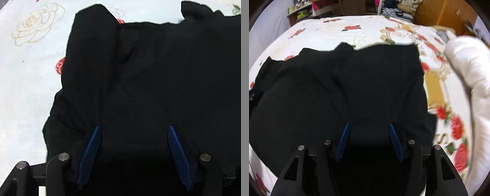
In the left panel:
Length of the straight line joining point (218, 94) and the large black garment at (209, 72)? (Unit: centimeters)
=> 2.8 centimetres
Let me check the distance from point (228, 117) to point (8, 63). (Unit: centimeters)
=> 43.1 centimetres
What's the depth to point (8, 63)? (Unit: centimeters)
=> 28.7 centimetres
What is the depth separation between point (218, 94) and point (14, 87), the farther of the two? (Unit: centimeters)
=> 10.8 centimetres
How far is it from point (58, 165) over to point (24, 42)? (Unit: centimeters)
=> 36.4 centimetres
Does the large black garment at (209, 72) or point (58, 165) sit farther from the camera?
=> The large black garment at (209, 72)
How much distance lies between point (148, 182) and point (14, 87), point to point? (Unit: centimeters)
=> 28.8 centimetres
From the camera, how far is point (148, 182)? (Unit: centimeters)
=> 11.6 centimetres
